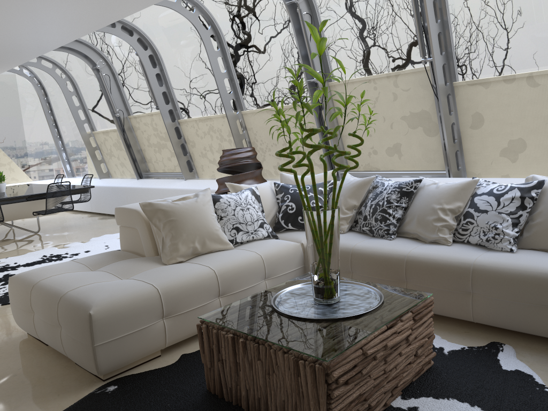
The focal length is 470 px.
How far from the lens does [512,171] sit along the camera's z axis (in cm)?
466

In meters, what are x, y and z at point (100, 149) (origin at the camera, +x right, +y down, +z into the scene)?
(-3.67, -1.19, 10.07)

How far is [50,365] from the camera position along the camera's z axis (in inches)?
120

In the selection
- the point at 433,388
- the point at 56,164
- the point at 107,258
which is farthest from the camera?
the point at 56,164

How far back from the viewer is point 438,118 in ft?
15.6

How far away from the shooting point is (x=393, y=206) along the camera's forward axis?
374cm

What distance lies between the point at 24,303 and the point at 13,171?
8824 millimetres

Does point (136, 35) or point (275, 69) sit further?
point (136, 35)

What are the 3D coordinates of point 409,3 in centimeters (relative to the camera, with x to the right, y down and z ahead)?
(133, -198, 466)

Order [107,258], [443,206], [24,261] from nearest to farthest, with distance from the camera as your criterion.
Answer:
[443,206] < [107,258] < [24,261]

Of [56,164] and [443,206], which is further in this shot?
[56,164]

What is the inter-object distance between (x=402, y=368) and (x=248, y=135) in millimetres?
5030

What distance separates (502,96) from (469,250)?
196cm

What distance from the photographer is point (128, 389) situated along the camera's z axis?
8.70ft

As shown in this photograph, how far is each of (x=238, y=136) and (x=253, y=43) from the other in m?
1.32

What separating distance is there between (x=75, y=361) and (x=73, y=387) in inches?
8.0

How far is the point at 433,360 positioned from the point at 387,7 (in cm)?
359

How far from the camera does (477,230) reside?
327 centimetres

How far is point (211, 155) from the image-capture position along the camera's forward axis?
302 inches

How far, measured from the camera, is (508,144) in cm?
457

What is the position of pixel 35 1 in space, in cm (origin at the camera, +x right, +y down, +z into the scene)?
(-246, -210, 489)

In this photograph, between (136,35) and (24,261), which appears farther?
(136,35)

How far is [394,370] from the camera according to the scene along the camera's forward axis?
2.32m
